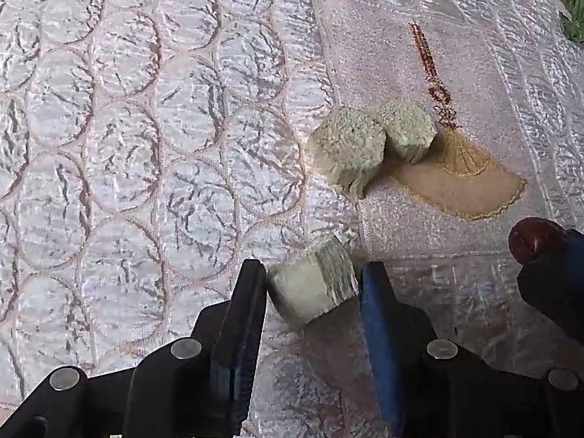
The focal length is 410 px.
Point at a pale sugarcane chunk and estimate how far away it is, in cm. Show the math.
Location: (307, 287)
Edges: (274, 303), (350, 261)
Apparent size = √((350 − 274)² + (303 − 261)²) = 87 px
Physical size ≈ 2.5 cm
Distance = focal length × physical size / apparent size = 410 × 2.5 / 87 = 11.8 cm
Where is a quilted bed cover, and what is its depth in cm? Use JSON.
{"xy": [86, 39], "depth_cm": 14.8}
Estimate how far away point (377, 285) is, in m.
0.11
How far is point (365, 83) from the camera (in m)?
0.18
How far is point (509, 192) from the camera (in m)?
0.18
